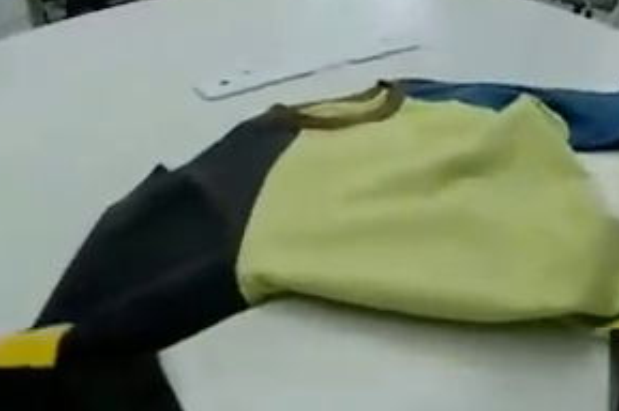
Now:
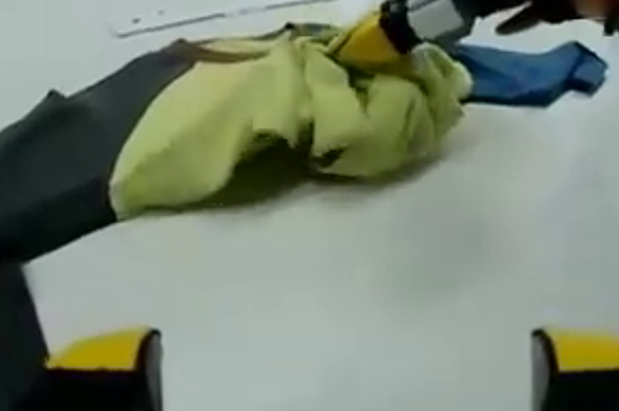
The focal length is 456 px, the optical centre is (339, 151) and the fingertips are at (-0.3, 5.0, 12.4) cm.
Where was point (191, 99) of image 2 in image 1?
[304, 172]
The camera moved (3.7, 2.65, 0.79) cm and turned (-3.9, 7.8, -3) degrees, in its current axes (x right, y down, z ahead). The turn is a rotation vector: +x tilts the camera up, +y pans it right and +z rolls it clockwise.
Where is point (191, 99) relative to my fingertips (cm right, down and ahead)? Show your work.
Match in image 1: (304, 172)
Lens distortion: too large to triangulate
Estimated depth ≈ 32.2 cm
Right of the camera ≈ -10.9 cm
Down from the camera ≈ -3.8 cm
From the fingertips = (right, down, depth) - fingertips = (-10.9, -3.8, 32.2) - (-0.3, 5.0, 12.4) = (-10.6, -8.8, 19.8) cm
Would closing now pinch that exact spot? no
